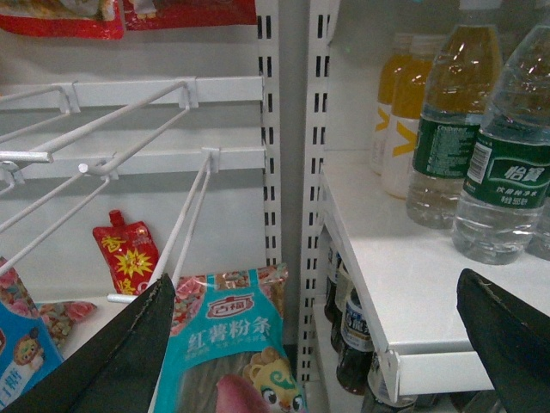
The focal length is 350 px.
1. From the camera, how far is point x=267, y=253? No need to be exact. Say it as you would aloud.
twenty-four inches
2. What's the camera's distance to point x=292, y=226? No need to be exact. Say it as you would aloud.
twenty-four inches
3. Checking: how far is point x=267, y=178 from my camera right now? No need to be exact. Say it as you would aloud.
twenty-two inches
